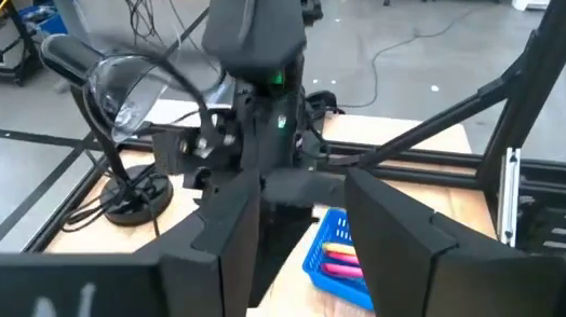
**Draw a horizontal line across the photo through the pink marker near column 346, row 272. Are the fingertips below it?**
No.

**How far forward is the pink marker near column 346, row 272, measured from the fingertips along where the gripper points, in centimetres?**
30.4 cm or so.

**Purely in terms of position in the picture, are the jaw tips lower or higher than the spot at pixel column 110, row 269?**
In the picture, the jaw tips appear higher than the spot at pixel column 110, row 269.

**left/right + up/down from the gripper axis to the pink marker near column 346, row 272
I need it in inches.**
Move the gripper 3.7 in right and 12.4 in down.

